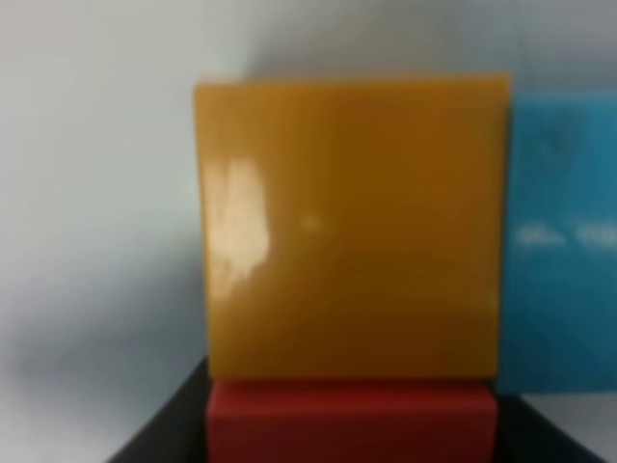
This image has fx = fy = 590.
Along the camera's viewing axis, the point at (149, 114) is 11.2 centimeters out.
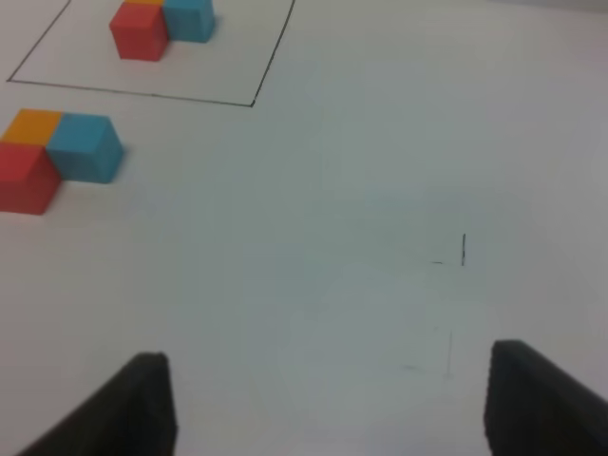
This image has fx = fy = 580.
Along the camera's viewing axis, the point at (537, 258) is 42.5 centimeters out.
